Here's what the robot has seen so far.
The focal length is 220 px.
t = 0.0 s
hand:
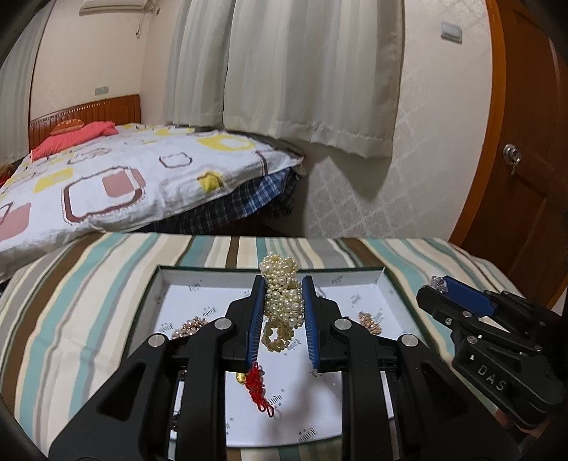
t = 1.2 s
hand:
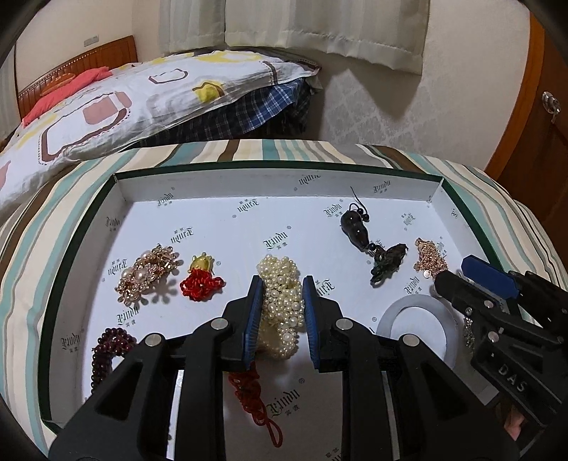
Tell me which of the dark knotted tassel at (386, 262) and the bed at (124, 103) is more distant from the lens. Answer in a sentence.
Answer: Seen from the camera, of the dark knotted tassel at (386, 262) and the bed at (124, 103) the further one is the bed.
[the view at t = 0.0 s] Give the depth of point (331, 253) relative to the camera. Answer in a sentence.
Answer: The photo places point (331, 253) at a depth of 39.8 cm.
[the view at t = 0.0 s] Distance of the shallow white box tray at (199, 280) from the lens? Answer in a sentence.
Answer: The shallow white box tray at (199, 280) lies at roughly 27.4 cm from the camera.
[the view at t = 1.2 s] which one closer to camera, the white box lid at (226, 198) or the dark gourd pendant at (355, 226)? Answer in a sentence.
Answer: Between the white box lid at (226, 198) and the dark gourd pendant at (355, 226), the lens is nearest to the dark gourd pendant.
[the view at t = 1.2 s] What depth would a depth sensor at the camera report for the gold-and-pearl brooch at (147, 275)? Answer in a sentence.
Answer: Looking through the camera, the gold-and-pearl brooch at (147, 275) is about 12.1 cm away.
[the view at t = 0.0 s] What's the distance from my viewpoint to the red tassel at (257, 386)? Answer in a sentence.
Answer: The depth of the red tassel at (257, 386) is 16.8 cm.
